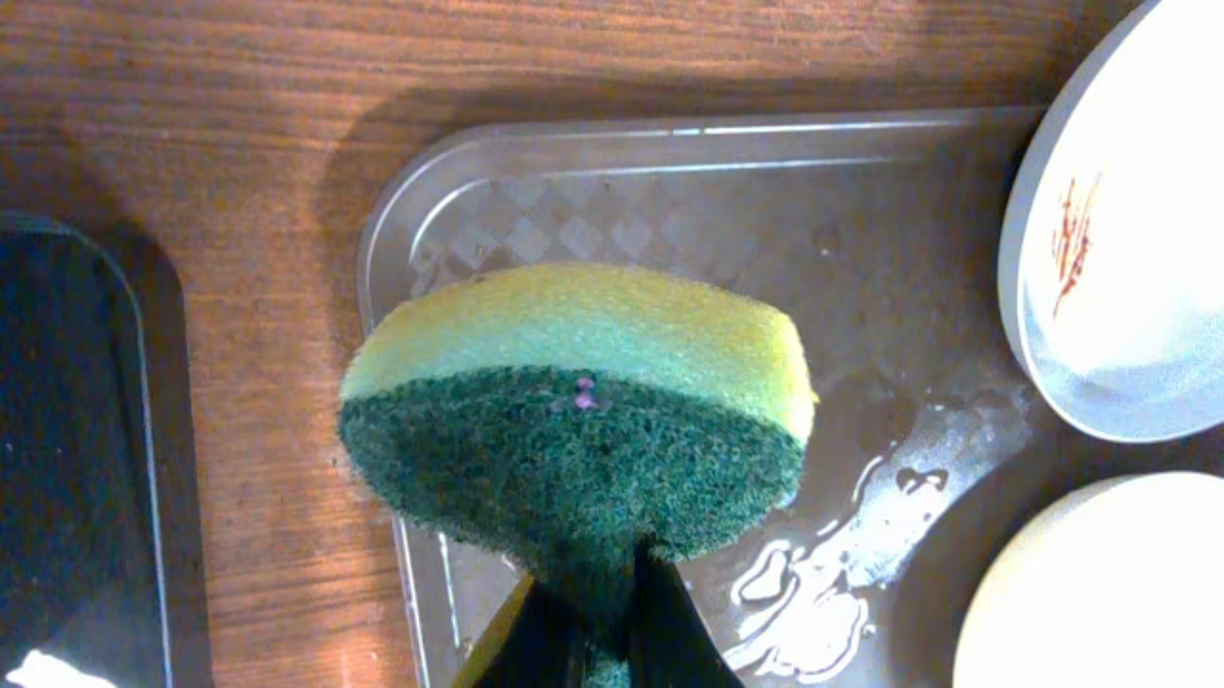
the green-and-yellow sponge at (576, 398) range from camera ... 0.065 meters
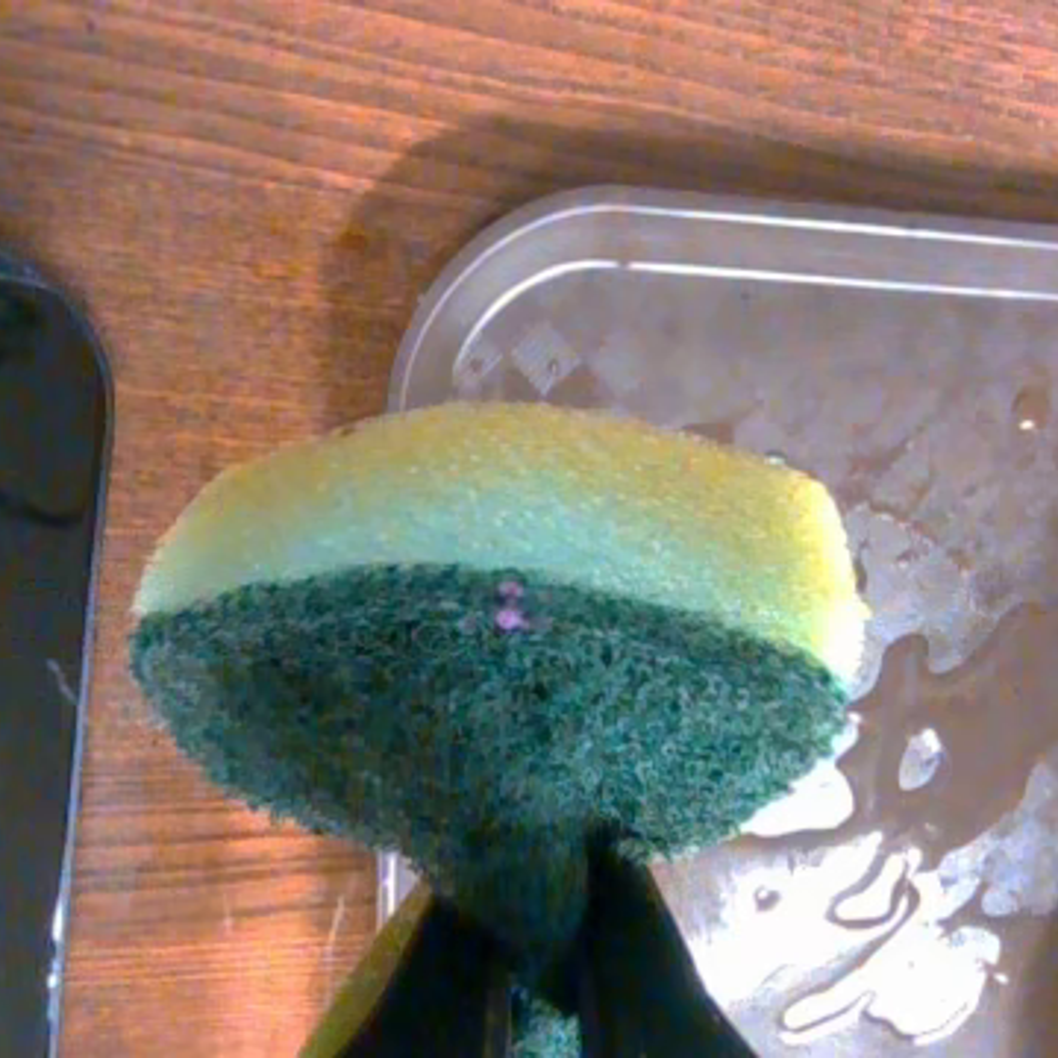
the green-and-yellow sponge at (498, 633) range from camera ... 0.067 meters
